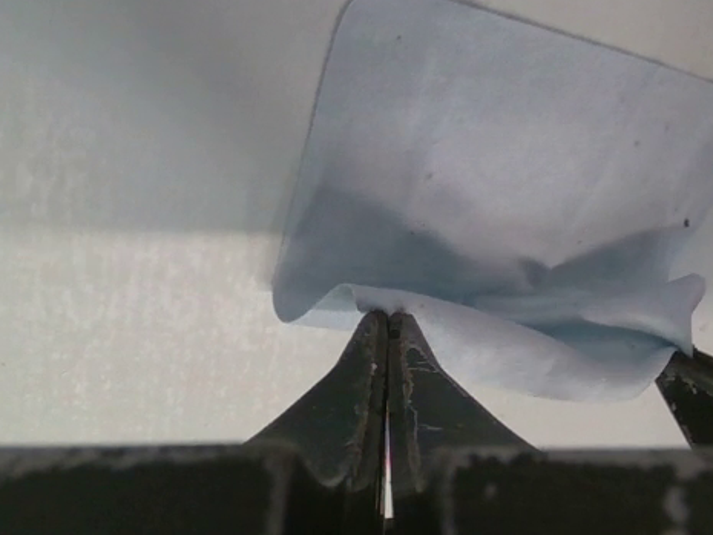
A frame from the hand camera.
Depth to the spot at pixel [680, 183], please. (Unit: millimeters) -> That's 195 mm.
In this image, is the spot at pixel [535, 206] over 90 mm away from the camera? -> Yes
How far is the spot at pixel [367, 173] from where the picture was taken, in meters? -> 0.158 m, roughly.
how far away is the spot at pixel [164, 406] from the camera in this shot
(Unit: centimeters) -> 18.0 cm.
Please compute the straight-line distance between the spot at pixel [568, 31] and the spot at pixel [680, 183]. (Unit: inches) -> Just about 2.8 in.
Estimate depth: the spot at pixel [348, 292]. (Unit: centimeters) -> Around 17.4 cm.
